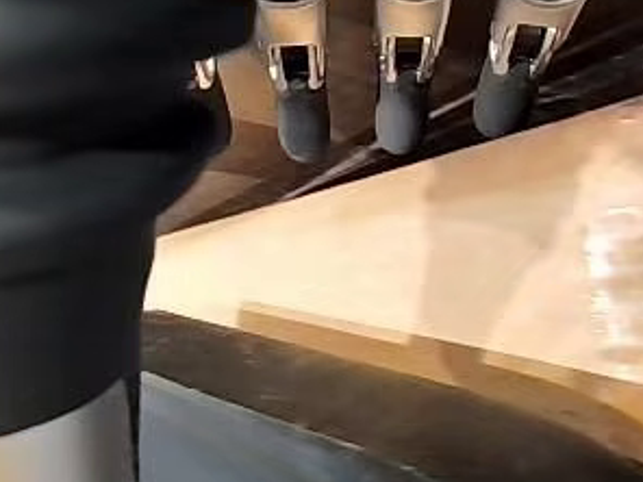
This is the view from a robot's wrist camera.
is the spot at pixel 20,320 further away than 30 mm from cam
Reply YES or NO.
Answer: YES.
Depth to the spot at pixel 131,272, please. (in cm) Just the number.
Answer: 6.8
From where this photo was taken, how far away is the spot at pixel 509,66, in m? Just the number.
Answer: 0.147
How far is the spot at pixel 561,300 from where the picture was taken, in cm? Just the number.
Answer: 13.9
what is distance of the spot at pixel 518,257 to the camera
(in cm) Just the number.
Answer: 15.0
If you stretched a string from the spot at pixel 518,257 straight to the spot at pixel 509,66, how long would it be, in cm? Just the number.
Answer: 4.2
